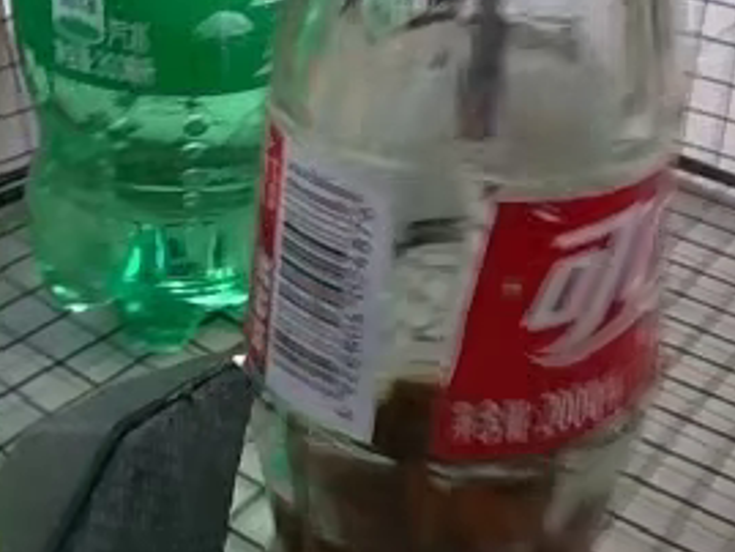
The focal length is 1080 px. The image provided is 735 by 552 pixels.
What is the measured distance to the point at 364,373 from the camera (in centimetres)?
12.4

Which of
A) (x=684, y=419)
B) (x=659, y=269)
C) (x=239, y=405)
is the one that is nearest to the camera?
(x=239, y=405)

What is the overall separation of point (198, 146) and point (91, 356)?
0.195 feet

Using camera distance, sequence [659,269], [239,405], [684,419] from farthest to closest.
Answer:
[684,419], [659,269], [239,405]

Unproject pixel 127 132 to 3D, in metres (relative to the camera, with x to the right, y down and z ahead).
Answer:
(-0.046, -0.028, 0.223)

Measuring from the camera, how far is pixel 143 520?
77 millimetres

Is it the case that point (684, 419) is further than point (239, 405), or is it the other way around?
point (684, 419)

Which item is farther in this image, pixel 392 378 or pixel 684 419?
pixel 684 419

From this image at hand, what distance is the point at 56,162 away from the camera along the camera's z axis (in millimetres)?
234

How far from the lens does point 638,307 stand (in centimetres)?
12.6

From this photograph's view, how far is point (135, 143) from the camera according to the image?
8.82 inches

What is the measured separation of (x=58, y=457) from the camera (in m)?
0.074

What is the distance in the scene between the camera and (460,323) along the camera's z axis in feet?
0.391

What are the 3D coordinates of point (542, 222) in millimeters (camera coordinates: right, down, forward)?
(19, -6, 114)

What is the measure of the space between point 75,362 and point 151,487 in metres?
0.182

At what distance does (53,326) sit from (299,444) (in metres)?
0.142

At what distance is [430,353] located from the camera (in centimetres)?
12.1

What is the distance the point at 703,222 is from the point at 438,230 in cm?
22.4

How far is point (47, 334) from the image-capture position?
26.1 cm

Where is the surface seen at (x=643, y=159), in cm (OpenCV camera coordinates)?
(3.0, -1.3, 11.7)

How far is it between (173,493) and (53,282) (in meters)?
0.187

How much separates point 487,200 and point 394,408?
2.7 cm
